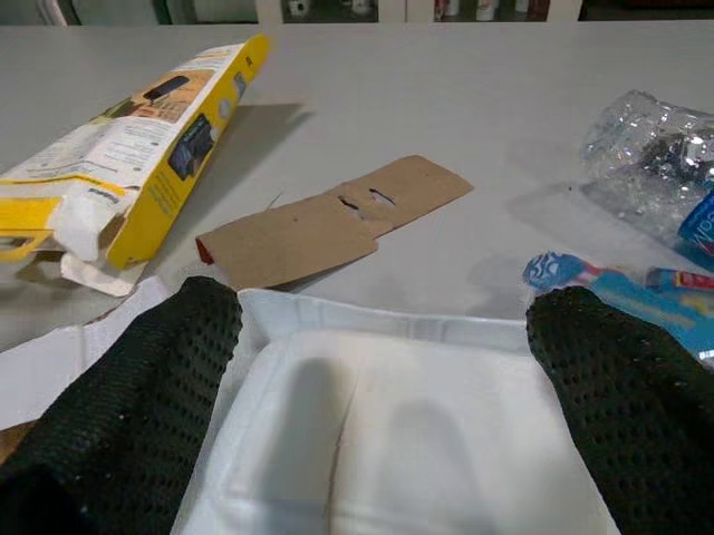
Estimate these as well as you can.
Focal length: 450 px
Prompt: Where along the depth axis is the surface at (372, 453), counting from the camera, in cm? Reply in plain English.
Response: The surface at (372, 453) appears at a camera distance of 11.8 centimeters.

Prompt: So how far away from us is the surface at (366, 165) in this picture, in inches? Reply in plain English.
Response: The distance between the lens and the surface at (366, 165) is 11.6 inches.

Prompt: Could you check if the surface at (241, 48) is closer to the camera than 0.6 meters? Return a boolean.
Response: true

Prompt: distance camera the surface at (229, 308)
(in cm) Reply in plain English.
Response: From the lens, the surface at (229, 308) is about 9.2 centimeters away.

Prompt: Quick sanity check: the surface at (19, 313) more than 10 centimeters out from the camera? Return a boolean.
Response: true

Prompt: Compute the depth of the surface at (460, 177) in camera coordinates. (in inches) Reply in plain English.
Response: The surface at (460, 177) lies at roughly 10.7 inches from the camera.

